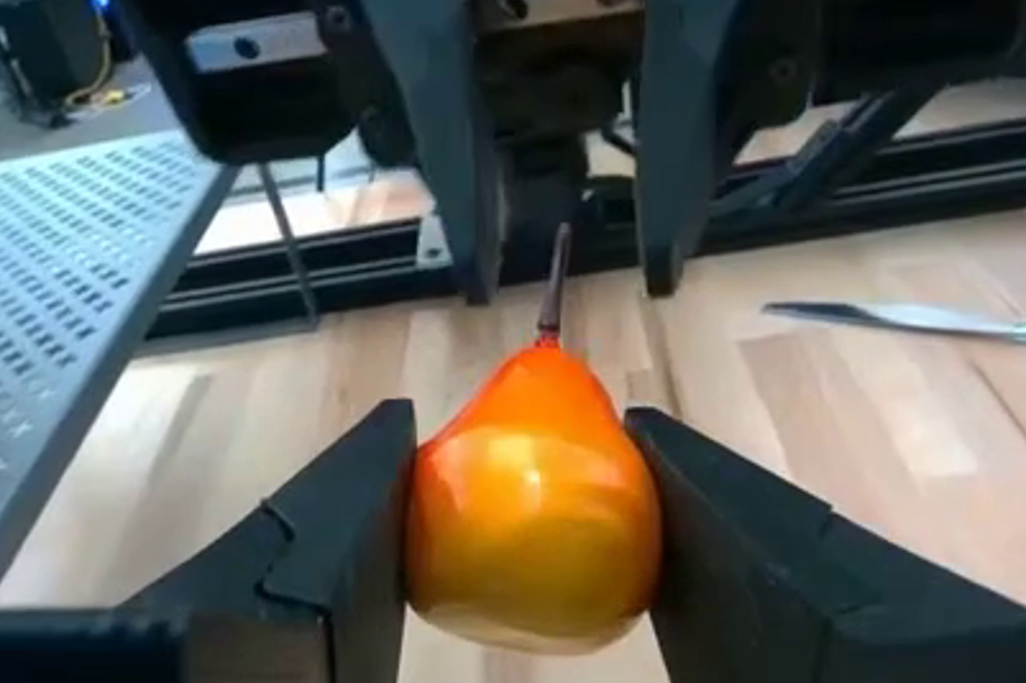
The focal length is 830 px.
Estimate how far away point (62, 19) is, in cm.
377.4
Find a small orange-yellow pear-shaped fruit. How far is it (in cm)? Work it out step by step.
Pixel: (530, 533)
Edge pixels: (423, 447), (645, 464)
Apparent span = √((645 - 423)² + (464 - 447)²) = 223 px
True span ≈ 2.4 cm
Depth = focal length · true span / apparent span = 830 · 2.4 / 223 = 8.9 cm
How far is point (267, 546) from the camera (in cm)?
6.8
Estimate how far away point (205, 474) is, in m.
0.417
